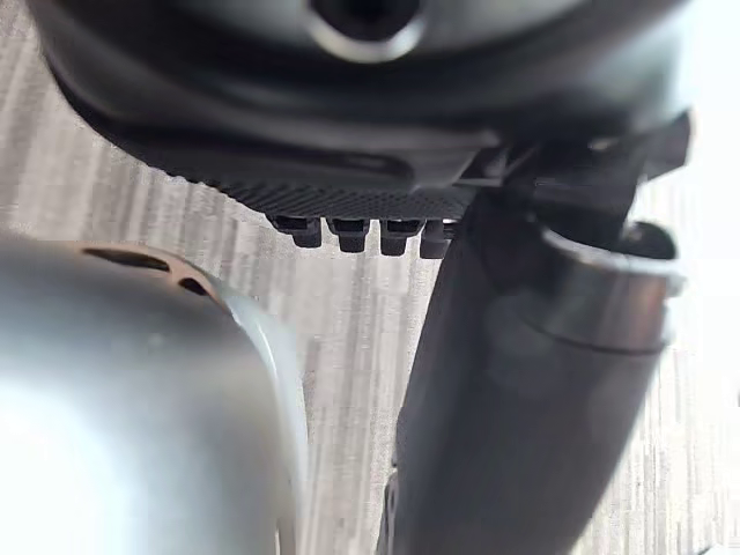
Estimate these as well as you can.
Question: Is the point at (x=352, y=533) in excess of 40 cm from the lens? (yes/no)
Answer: Yes.

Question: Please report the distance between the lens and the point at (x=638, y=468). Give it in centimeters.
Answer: Roughly 91.4 cm.

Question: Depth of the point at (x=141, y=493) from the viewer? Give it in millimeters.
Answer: Roughly 66 mm.

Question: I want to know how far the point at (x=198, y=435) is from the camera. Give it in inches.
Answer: Roughly 3.6 in.

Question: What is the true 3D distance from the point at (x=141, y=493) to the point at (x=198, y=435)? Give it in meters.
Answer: Roughly 0.026 m.

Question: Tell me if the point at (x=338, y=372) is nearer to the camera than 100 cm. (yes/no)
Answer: Yes.

